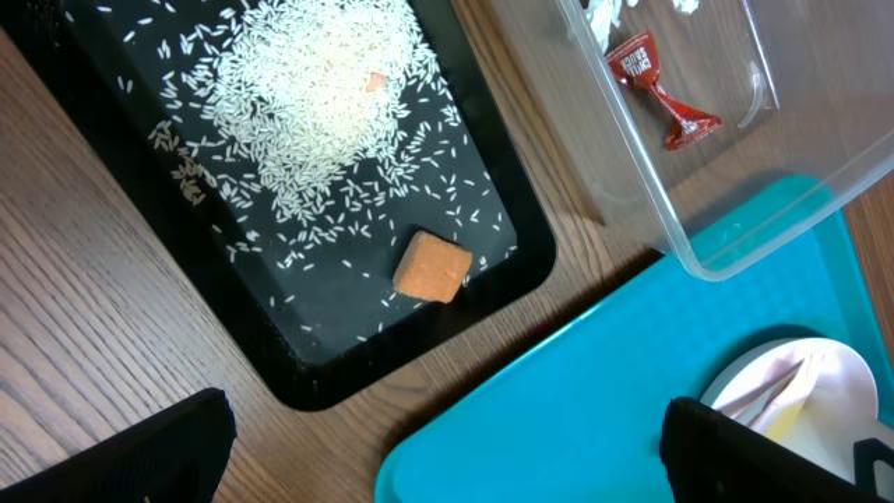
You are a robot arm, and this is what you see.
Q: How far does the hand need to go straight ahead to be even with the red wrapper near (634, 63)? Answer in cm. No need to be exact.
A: 23
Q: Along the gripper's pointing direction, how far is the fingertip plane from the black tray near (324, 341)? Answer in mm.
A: 167
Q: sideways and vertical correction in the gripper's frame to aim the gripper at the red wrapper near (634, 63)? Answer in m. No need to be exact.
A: right by 0.12, up by 0.05
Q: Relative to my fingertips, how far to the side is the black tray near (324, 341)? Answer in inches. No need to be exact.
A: left by 3
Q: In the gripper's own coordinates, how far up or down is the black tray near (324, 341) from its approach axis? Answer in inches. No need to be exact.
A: down by 4
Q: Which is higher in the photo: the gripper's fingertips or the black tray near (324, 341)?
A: the black tray near (324, 341)
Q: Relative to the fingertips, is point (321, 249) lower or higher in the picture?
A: higher
